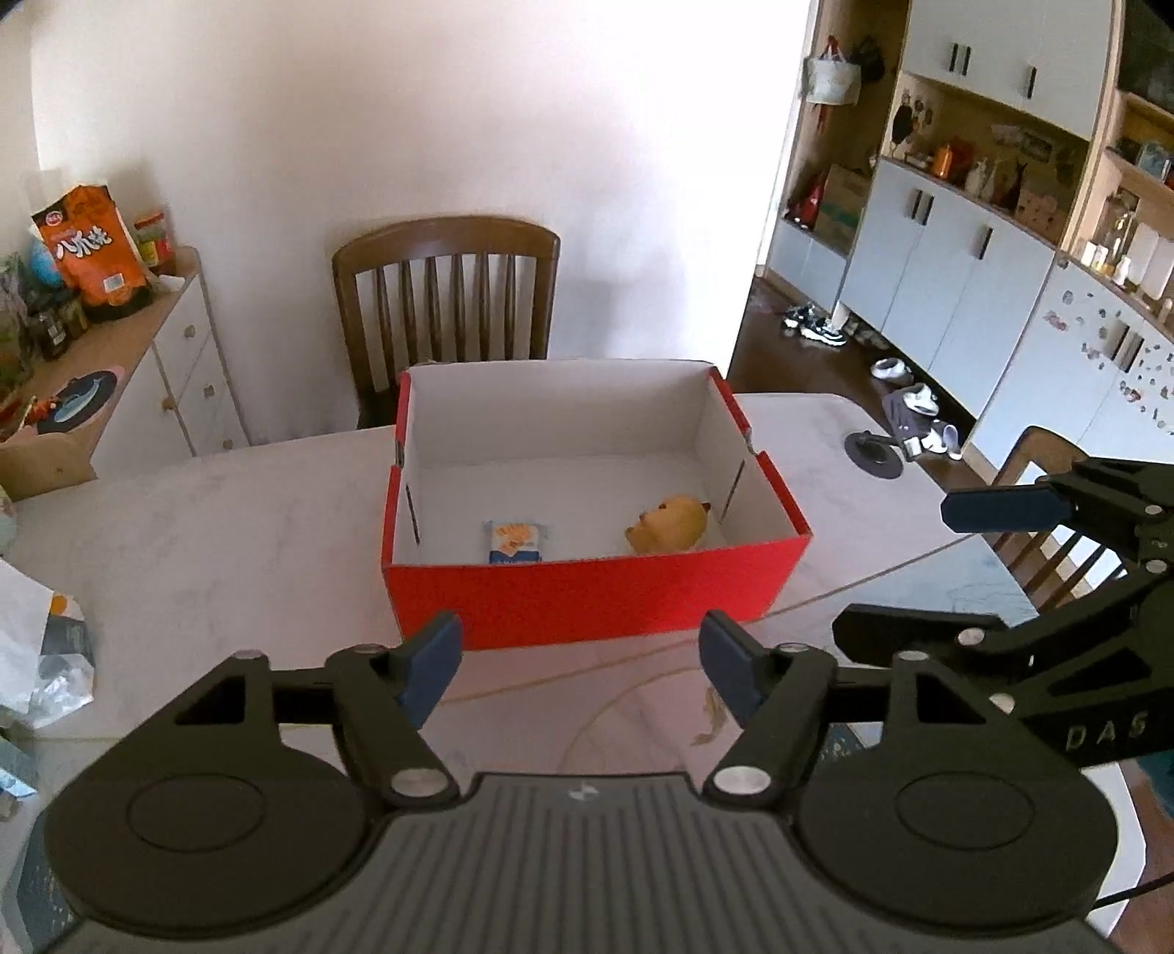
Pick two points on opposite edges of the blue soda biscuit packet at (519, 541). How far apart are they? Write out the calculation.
True size ≈ 4.0 cm
Opposite edges: (490, 543), (539, 541)
Size in the image = √((539 − 490)² + (543 − 541)²) = 49 px
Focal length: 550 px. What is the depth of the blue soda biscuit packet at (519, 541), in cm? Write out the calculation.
Distance = focal length × true size / size in the image = 550 × 4.0 / 49 = 44.9 cm
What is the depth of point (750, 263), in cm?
127.9
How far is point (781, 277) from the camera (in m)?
2.84
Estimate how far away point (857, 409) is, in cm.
66.7
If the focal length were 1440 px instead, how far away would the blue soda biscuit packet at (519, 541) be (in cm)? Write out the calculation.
Distance = focal length × true size / size in the image = 1440 × 4.0 / 49 = 117.6 cm
